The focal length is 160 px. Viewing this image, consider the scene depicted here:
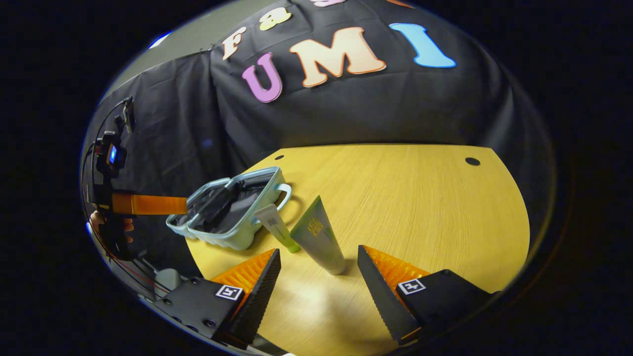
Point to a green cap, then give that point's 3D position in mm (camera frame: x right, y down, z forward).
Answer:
(291, 248), at (-49, 144, 285)

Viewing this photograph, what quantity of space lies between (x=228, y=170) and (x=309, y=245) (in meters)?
1.100

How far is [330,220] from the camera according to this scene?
0.341 meters

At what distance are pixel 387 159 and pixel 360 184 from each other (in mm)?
161

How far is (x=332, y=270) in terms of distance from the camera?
203mm

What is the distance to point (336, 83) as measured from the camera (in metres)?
0.524

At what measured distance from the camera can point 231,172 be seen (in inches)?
41.41

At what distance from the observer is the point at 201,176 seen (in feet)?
2.890

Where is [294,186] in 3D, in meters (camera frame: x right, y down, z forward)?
(-0.071, 0.011, 0.521)

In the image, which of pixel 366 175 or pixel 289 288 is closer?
pixel 289 288

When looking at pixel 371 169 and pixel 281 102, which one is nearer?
pixel 371 169

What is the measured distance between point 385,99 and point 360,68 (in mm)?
175

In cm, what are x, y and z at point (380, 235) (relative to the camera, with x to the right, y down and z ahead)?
(11.8, 10.9, 26.4)

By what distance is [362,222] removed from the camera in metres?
0.306

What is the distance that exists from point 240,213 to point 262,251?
18.4 cm

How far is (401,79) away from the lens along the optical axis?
1.279 feet

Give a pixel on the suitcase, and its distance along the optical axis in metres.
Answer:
[232,217], 0.436 metres

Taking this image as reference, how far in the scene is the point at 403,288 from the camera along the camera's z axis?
0.061 metres

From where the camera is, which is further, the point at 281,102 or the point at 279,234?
the point at 281,102

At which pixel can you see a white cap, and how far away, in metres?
(336, 266), 0.199 metres
